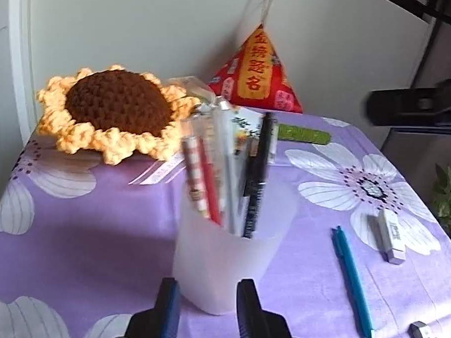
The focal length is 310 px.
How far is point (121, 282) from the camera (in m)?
0.233
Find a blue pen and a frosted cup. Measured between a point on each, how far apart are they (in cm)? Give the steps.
Blue pen: at (339, 239), depth: about 31.0 cm
Frosted cup: at (211, 259), depth: about 18.6 cm
Difference in the image plane: about 13.7 cm
Depth difference = 31.0 - 18.6 = 12.4 cm
Straight-line distance = sqrt(difference in the image plane^2 + depth difference^2) = sqrt(13.7^2 + 12.4^2) = 18.5 cm
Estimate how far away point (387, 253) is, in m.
0.310
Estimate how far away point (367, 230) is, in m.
0.338
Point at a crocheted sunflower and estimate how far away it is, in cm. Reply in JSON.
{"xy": [114, 111], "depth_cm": 30.7}
